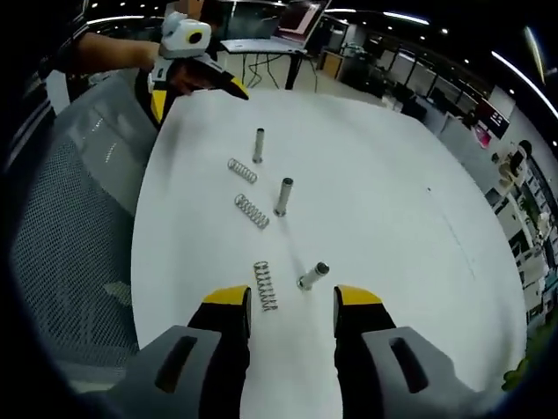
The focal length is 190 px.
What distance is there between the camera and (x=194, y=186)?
0.245 metres

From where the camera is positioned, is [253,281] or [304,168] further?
[304,168]

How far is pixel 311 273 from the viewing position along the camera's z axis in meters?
0.159

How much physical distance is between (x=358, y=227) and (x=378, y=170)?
0.571ft

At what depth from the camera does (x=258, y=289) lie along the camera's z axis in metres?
0.178

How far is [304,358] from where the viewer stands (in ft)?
0.455

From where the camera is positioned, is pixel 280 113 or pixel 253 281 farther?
pixel 280 113

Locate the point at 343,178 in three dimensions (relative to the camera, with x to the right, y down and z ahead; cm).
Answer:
(11.2, -5.4, 30.6)

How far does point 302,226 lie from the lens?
0.765 feet

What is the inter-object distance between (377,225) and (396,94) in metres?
5.606

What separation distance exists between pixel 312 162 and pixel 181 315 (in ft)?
0.980

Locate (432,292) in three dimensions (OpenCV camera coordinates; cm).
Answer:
(23.5, 13.0, 19.3)

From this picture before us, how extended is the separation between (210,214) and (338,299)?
185 millimetres

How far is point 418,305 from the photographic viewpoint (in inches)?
7.08

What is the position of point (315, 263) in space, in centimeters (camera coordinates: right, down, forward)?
(4.2, 6.2, 20.5)

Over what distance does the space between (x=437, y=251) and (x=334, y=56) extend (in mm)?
5334

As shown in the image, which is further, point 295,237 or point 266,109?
point 266,109

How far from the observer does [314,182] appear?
28.6 cm

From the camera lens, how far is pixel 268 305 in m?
0.170

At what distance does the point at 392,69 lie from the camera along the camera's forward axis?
10.769 feet

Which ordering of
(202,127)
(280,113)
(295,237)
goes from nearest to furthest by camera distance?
1. (295,237)
2. (202,127)
3. (280,113)

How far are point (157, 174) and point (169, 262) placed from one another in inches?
5.97

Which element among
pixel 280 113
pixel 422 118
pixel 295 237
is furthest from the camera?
pixel 422 118
